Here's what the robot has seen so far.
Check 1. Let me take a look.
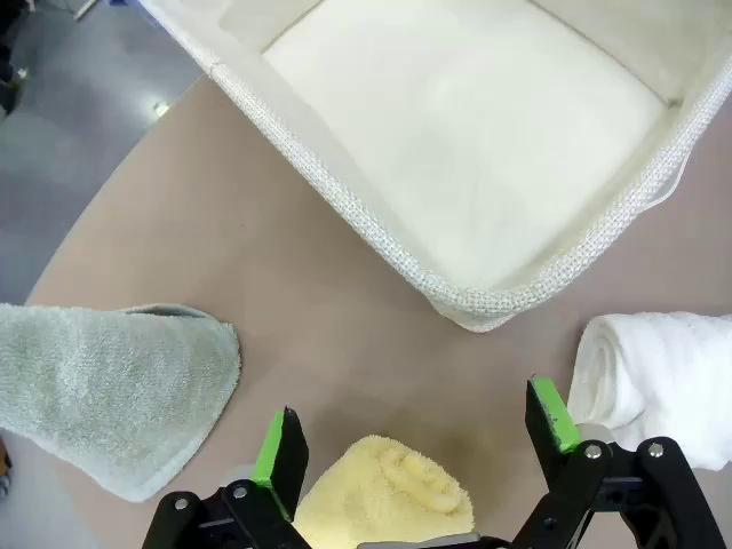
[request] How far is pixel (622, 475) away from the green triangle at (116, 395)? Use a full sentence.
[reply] The 3D distance between pixel (622, 475) and the green triangle at (116, 395) comes to 202 mm.
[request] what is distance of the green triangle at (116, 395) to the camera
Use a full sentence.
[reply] The distance from the camera to the green triangle at (116, 395) is 168 mm.
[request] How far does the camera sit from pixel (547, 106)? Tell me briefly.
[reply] In camera coordinates, pixel (547, 106) has a depth of 236 mm.
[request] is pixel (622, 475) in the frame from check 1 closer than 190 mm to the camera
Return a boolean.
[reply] true
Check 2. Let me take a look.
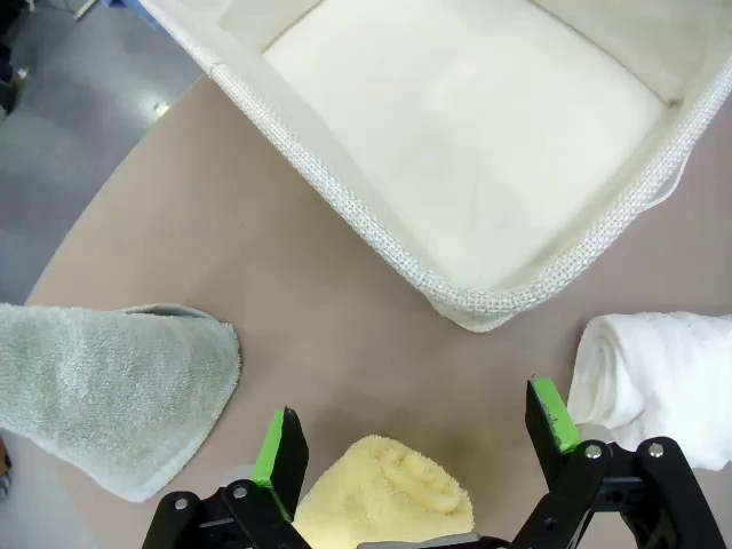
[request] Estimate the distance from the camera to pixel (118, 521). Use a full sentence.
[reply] In this image, the depth of pixel (118, 521) is roughly 286 mm.
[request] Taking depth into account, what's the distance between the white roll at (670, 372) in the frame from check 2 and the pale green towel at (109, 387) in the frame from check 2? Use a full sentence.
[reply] distance from the white roll at (670, 372) in the frame from check 2 to the pale green towel at (109, 387) in the frame from check 2 is roughly 251 mm
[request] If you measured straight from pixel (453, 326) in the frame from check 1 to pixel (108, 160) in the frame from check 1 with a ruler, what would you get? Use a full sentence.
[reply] The actual distance between pixel (453, 326) in the frame from check 1 and pixel (108, 160) in the frame from check 1 is close to 1812 mm.
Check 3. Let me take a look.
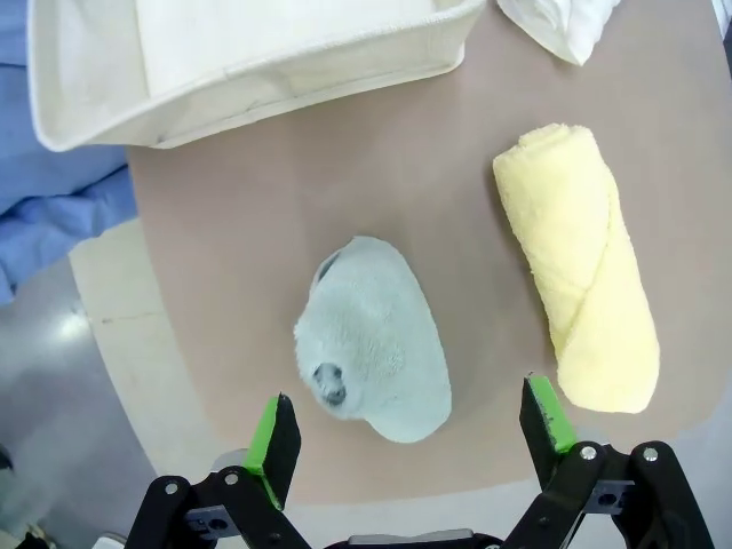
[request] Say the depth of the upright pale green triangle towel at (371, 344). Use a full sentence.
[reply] Relative to the camera, the upright pale green triangle towel at (371, 344) sits at a depth of 183 mm.
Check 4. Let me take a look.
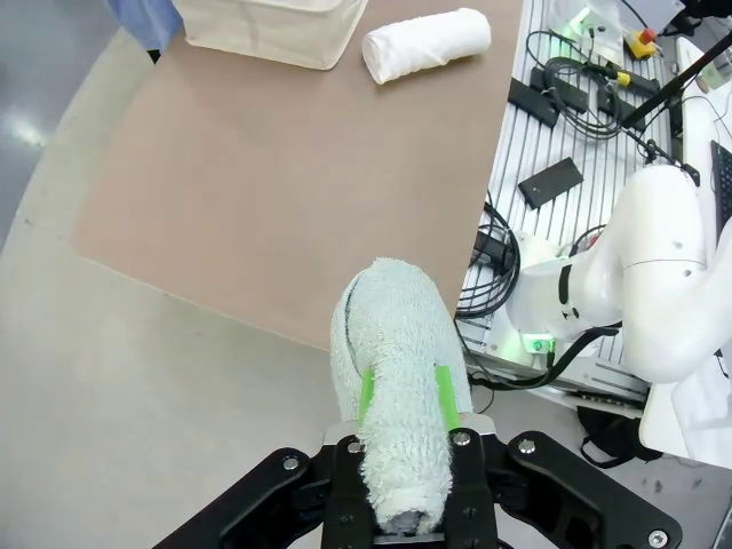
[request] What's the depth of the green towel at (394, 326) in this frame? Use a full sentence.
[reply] Measured from the camera, the green towel at (394, 326) is 153 mm away.
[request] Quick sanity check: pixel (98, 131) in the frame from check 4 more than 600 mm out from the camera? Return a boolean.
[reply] true
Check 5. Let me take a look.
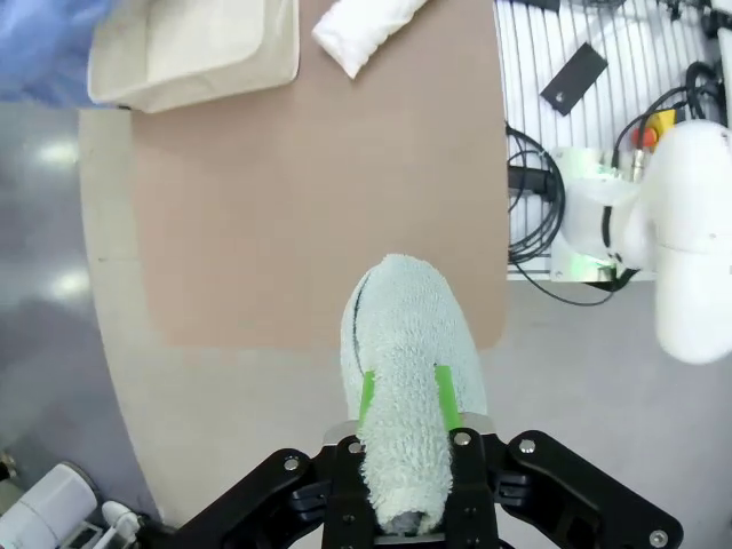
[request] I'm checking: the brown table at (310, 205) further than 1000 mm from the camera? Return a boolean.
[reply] false
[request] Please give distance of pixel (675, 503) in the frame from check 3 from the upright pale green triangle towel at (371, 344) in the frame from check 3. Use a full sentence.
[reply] The distance from pixel (675, 503) in the frame from check 3 to the upright pale green triangle towel at (371, 344) in the frame from check 3 is 138 mm.
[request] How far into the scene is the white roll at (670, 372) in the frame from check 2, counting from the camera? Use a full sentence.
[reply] The white roll at (670, 372) in the frame from check 2 has a depth from the camera of 143 mm.
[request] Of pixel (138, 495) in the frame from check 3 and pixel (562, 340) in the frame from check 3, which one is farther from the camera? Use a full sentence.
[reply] As for pixel (562, 340) in the frame from check 3 and pixel (138, 495) in the frame from check 3, the farther away is pixel (138, 495) in the frame from check 3.
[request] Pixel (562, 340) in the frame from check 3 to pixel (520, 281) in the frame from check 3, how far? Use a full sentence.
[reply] Between pixel (562, 340) in the frame from check 3 and pixel (520, 281) in the frame from check 3, the distance is 63 mm.
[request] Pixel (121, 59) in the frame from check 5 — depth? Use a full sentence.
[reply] The depth of pixel (121, 59) in the frame from check 5 is 504 mm.
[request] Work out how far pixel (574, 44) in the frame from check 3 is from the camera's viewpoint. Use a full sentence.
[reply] The distance from the camera to pixel (574, 44) in the frame from check 3 is 236 mm.
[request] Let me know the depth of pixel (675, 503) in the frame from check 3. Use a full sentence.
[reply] The distance from the camera to pixel (675, 503) in the frame from check 3 is 64 mm.
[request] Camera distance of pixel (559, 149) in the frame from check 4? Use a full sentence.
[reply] The distance from the camera to pixel (559, 149) in the frame from check 4 comes out to 792 mm.
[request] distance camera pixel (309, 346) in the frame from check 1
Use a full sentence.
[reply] The distance between the lens and pixel (309, 346) in the frame from check 1 is 260 mm.
